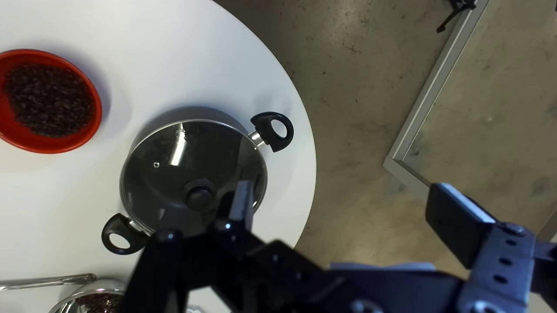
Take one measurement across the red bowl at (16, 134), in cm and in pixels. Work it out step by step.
Actual span ≈ 14.9 cm
Edges: (50, 53), (50, 153)
Span in pixels = 153 − 53 = 100 px
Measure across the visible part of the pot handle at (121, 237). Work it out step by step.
Actual span ≈ 5.6 cm
Edges: (110, 250), (132, 226)
Span in pixels = √((132 − 110)² + (250 − 226)²) = 33 px
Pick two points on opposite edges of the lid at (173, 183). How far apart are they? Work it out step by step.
Actual span ≈ 24.0 cm
Edges: (124, 206), (256, 146)
Span in pixels = √((256 − 124)² + (206 − 146)²) = 145 px
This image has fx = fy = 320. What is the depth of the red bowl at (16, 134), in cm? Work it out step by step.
Distance from the camera = focal length × actual span ÷ span in pixels = 320 × 14.9 ÷ 100 = 47.7 cm
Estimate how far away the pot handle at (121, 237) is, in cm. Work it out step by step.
Distance from the camera = focal length × actual span ÷ span in pixels = 320 × 5.6 ÷ 33 = 54.3 cm
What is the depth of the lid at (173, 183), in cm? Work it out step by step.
Distance from the camera = focal length × actual span ÷ span in pixels = 320 × 24.0 ÷ 145 = 53.0 cm
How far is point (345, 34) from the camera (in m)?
1.436
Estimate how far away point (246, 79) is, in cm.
60.0
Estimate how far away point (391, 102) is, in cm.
165.5
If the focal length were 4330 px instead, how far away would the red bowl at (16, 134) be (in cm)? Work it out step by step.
Distance from the camera = focal length × actual span ÷ span in pixels = 4330 × 14.9 ÷ 100 = 645.2 cm
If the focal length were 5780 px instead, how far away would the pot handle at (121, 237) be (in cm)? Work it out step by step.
Distance from the camera = focal length × actual span ÷ span in pixels = 5780 × 5.6 ÷ 33 = 980.8 cm
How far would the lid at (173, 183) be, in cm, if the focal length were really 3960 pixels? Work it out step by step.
Distance from the camera = focal length × actual span ÷ span in pixels = 3960 × 24.0 ÷ 145 = 655.4 cm
